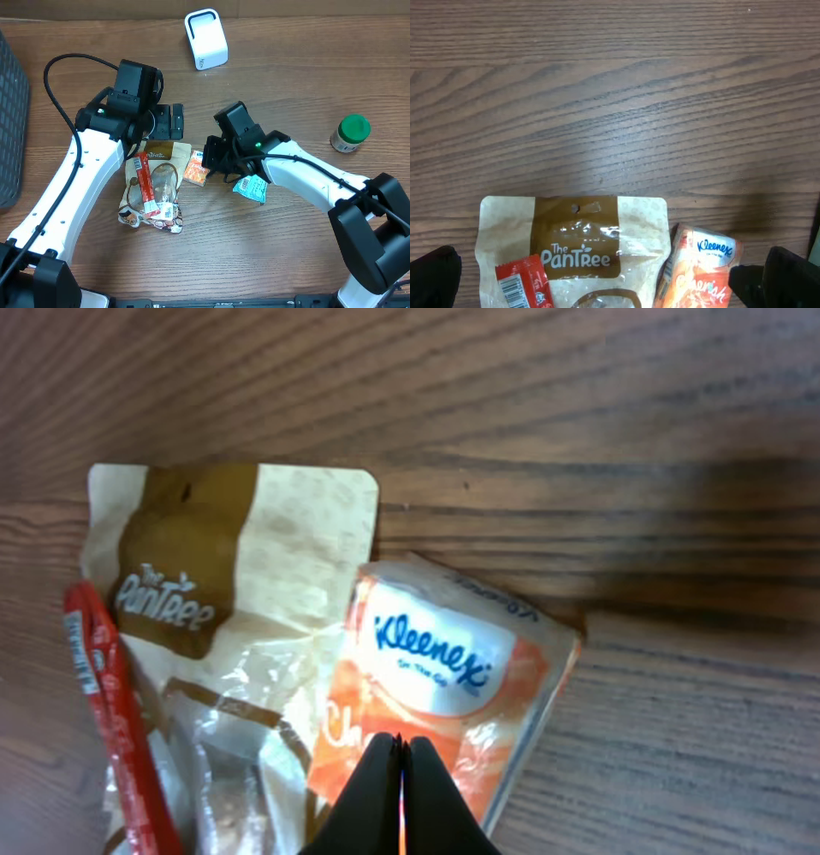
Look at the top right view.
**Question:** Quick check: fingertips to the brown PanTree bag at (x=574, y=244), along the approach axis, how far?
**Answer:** 102 mm

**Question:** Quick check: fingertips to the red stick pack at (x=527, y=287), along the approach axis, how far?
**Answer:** 73 mm

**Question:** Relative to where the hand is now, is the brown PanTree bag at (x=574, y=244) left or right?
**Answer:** Left

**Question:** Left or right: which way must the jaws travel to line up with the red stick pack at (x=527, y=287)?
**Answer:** Left

